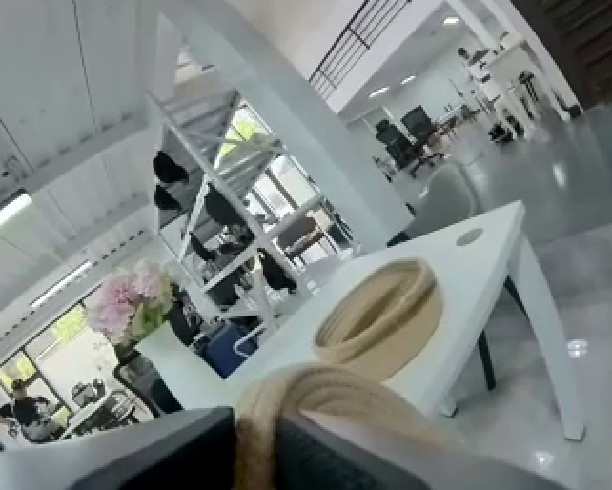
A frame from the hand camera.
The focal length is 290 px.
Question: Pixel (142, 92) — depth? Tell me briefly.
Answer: Pixel (142, 92) is at a depth of 2.23 m.

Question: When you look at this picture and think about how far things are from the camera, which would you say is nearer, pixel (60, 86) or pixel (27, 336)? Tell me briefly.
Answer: Of pixel (60, 86) and pixel (27, 336), the shallower in depth is pixel (60, 86).

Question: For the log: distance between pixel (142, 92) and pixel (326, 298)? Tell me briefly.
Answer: Measured point to point, pixel (142, 92) and pixel (326, 298) are 2.63 m apart.

